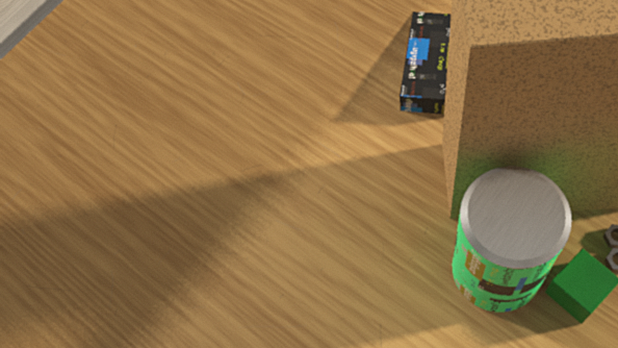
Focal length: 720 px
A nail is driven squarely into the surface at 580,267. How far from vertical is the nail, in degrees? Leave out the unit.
0
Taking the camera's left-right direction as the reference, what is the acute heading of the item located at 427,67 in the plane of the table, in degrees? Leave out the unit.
81
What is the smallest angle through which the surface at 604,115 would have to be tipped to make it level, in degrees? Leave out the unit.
90
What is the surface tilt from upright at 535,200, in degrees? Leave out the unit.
90
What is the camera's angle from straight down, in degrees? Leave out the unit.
25
